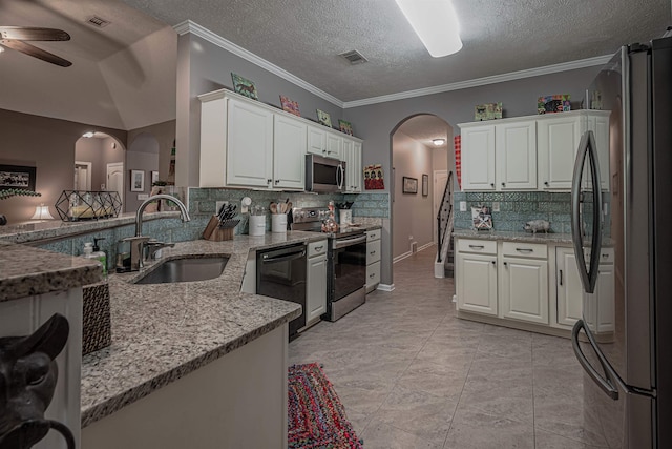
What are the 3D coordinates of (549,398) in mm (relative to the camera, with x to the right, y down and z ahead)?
(1330, 1078, 2092)

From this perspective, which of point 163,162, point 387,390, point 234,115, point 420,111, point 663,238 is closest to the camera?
point 663,238

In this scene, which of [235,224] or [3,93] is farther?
[3,93]

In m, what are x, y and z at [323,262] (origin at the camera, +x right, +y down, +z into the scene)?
(-0.12, 0.38, 3.37)

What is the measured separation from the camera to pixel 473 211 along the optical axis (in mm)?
3965

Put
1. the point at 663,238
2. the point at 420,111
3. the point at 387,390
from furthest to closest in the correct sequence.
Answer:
the point at 420,111, the point at 387,390, the point at 663,238

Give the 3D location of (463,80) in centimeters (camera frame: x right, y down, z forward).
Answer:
(150, -169, 395)

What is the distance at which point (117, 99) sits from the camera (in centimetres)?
504

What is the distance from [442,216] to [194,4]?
591 centimetres

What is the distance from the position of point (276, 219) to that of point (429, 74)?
7.74ft

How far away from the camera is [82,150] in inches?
270

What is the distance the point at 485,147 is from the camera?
358 cm

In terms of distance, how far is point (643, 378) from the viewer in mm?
1128

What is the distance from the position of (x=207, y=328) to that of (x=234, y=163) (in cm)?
216

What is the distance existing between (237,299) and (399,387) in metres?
1.54

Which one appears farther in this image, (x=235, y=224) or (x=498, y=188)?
(x=498, y=188)

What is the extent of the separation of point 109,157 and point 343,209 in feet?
17.7

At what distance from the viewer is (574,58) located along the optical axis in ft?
11.1

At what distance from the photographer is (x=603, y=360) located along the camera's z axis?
4.43ft

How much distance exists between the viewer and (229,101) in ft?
9.02

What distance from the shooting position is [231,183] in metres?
2.78

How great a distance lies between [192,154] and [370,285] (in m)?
2.67
